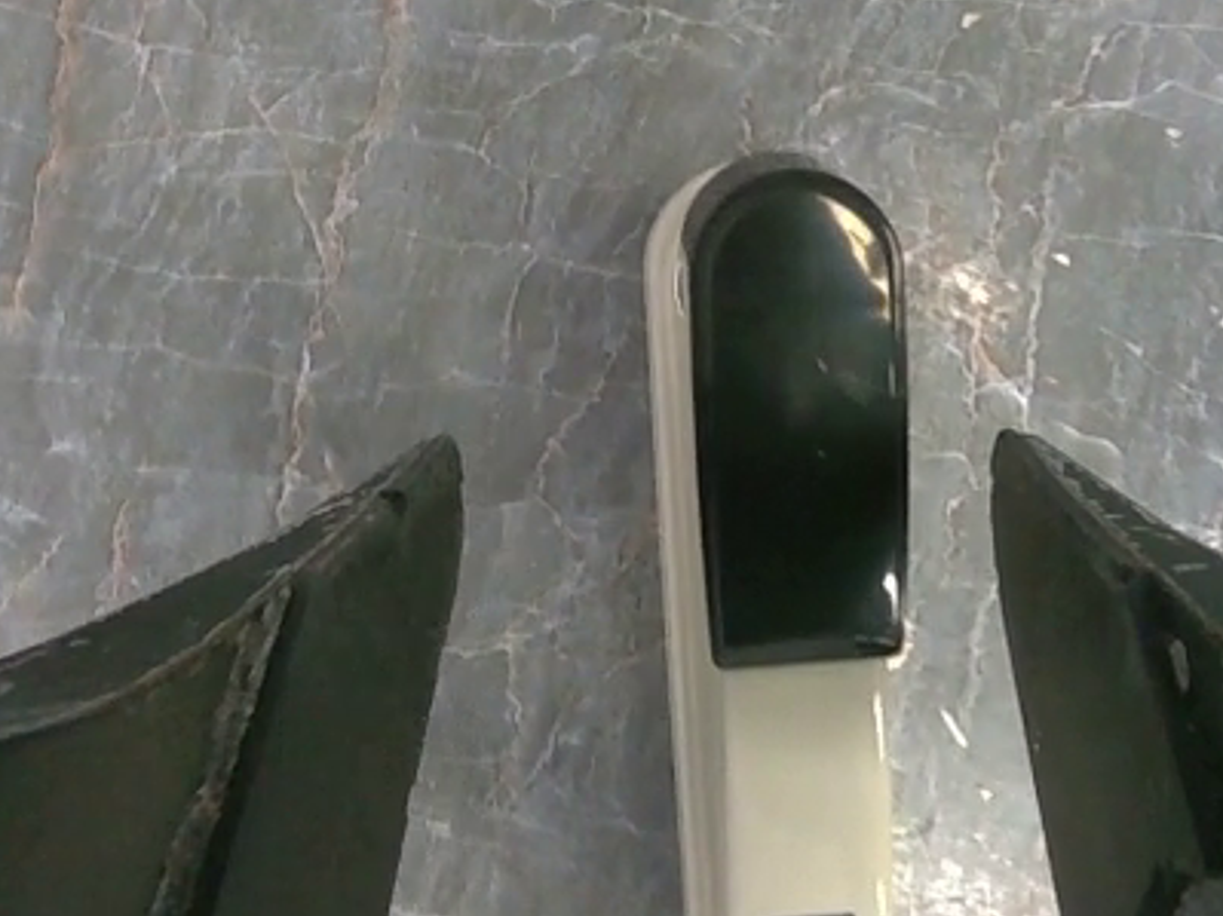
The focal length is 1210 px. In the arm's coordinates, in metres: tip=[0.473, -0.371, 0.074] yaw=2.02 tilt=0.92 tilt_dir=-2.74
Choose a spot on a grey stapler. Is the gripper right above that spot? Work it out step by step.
Grey stapler: pixel (792, 427)
Spot straight below the gripper: (722, 465)
Error right in the picture ~ 0.009 m
Error up in the picture ~ 0.005 m
Picture right, in the arm's axes = (cos(yaw), sin(yaw)) = (cos(2.02), sin(2.02)) = (-0.434, 0.901)
Picture up, in the arm's axes = (-sin(yaw), cos(yaw)) = (-0.901, -0.434)
Move = error right * picture right + error up * picture up = 0.009 * (-0.434, 0.901) + 0.005 * (-0.901, -0.434) = (-0.008, 0.006) m
Target = tip + move = (0.473, -0.371) + (-0.008, 0.006) = (0.465, -0.365) m
Distance to move = sqrt((-0.008)**2 + 0.006**2) = 0.010 m
Lined up (within 0.02 m)? 0.010 < 0.02, so yes
